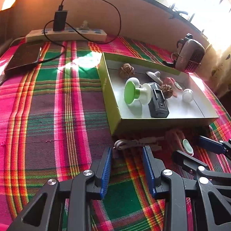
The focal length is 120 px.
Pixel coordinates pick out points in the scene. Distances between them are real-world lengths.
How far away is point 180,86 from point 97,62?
0.22 metres

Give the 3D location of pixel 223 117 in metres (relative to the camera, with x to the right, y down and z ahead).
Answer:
(0.360, 0.003, 0.287)

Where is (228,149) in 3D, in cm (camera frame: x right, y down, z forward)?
(16.9, 5.0, 11.7)

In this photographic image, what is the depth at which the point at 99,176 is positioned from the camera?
7.4 cm

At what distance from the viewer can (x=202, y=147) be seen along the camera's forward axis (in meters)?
0.16

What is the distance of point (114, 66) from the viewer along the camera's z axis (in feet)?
0.73

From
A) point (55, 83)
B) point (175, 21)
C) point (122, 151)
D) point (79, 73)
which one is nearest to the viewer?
point (122, 151)

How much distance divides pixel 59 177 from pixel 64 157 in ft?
0.07

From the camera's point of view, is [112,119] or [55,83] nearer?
[112,119]

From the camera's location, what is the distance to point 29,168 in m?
0.09

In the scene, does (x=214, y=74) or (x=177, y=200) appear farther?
(x=214, y=74)

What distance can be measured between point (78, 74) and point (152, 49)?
1.267 ft

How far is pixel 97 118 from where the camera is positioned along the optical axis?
5.99 inches

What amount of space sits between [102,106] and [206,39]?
32.11 inches

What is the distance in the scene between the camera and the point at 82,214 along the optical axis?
0.141 ft

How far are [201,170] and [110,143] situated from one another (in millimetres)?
105

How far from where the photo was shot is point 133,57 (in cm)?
21.5

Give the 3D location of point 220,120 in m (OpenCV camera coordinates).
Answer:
(0.319, 0.012, 0.266)

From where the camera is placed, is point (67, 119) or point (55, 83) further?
point (55, 83)

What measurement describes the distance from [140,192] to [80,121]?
10.8cm

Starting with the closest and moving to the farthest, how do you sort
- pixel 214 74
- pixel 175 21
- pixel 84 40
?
pixel 84 40 < pixel 175 21 < pixel 214 74

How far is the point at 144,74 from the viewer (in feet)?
0.83

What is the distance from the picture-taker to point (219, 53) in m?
0.48
